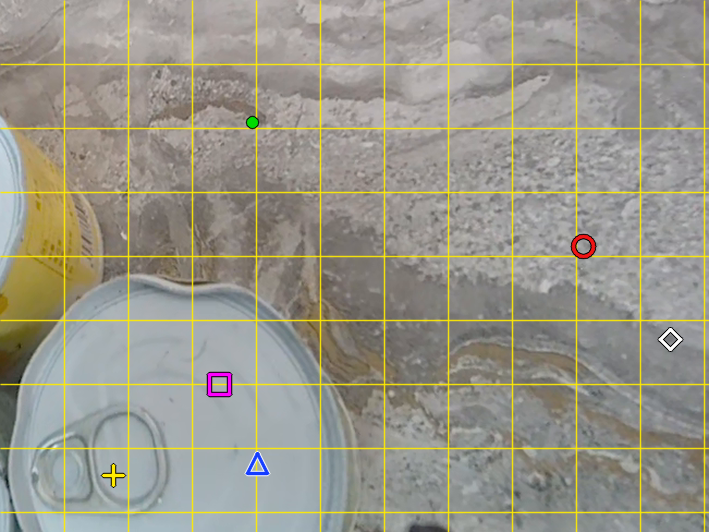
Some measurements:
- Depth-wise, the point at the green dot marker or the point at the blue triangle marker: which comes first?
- the point at the blue triangle marker
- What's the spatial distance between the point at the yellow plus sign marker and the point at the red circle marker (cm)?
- about 13.8 cm
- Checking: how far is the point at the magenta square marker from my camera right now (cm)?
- about 16.7 cm
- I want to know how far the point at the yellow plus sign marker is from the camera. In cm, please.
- about 16.4 cm
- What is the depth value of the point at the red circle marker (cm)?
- about 23.3 cm
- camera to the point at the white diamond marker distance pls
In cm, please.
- about 22.7 cm
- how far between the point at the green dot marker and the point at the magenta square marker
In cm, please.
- about 10.5 cm
